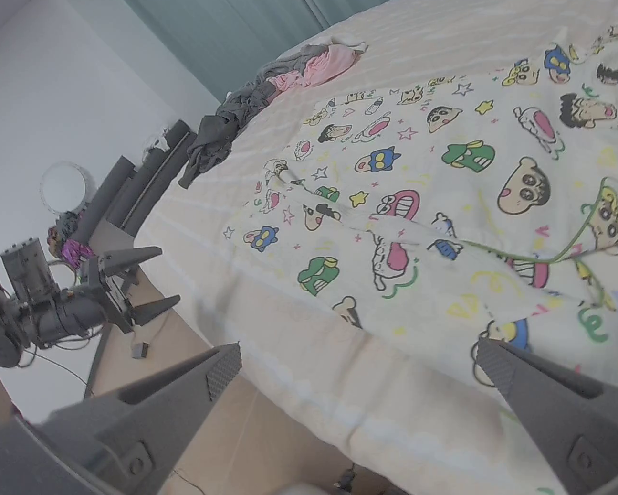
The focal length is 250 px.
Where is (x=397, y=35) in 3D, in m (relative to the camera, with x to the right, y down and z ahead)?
(0.209, -0.549, 0.474)

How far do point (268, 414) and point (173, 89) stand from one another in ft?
9.000

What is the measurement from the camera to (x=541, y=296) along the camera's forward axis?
103 millimetres

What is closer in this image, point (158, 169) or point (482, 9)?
point (482, 9)

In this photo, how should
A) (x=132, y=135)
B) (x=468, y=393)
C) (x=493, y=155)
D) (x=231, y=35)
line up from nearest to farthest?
(x=468, y=393) < (x=493, y=155) < (x=231, y=35) < (x=132, y=135)

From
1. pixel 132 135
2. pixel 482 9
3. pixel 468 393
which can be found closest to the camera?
pixel 468 393

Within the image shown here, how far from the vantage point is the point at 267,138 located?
0.562 meters

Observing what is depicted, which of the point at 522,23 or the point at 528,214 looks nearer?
the point at 528,214

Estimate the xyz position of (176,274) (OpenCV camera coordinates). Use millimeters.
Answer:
(-280, 60, 501)

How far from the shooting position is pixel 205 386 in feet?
0.248

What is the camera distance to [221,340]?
0.317m

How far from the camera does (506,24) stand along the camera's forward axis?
9.48 inches

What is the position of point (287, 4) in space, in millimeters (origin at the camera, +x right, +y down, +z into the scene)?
(-213, -1553, 1172)

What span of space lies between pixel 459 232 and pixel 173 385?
18.2 cm

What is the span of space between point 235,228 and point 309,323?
21.7 centimetres

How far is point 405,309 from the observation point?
16.4 centimetres

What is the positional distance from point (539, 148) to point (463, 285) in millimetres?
138

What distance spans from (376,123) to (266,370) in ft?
1.102

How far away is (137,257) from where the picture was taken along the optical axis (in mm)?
287

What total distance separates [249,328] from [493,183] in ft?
0.944

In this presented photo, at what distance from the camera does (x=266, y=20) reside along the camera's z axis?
133.9 centimetres

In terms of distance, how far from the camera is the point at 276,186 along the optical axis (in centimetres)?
34.5

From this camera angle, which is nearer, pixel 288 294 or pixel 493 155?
pixel 493 155
